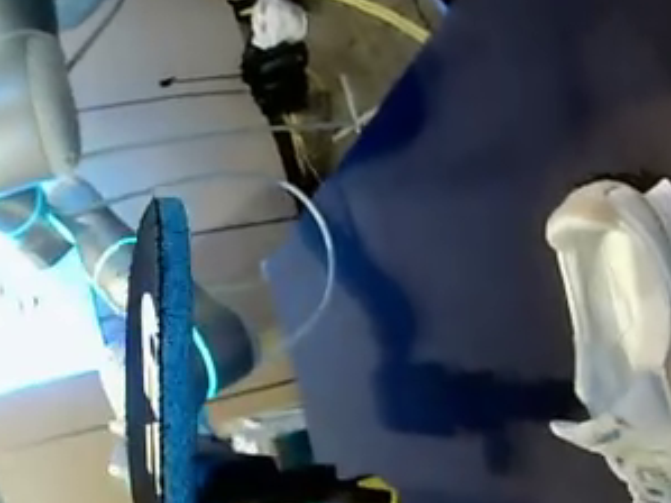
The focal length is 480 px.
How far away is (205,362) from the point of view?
1.520 ft

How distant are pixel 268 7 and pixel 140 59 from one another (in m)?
0.758

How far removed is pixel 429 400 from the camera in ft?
2.009

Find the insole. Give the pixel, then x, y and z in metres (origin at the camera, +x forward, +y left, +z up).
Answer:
[171, 371], at (0.080, 0.029, -0.022)

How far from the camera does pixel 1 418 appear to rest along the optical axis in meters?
1.651

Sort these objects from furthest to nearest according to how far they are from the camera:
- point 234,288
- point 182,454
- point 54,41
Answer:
1. point 234,288
2. point 54,41
3. point 182,454

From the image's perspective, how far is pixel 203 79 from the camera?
2.467 m

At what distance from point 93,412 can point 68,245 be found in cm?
165.8

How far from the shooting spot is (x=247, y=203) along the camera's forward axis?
94.62 inches

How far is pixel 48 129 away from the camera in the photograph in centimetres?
32.5

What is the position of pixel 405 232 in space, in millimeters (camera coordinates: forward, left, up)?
(624, -92, 27)

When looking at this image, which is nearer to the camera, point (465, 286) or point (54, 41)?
point (54, 41)

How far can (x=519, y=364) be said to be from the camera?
465mm

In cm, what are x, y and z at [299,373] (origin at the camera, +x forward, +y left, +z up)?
(103.5, 7.7, -27.1)

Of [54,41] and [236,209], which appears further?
[236,209]

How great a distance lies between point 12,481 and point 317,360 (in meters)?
1.780

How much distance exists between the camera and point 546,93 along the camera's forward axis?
0.387 m

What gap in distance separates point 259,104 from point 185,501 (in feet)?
8.456
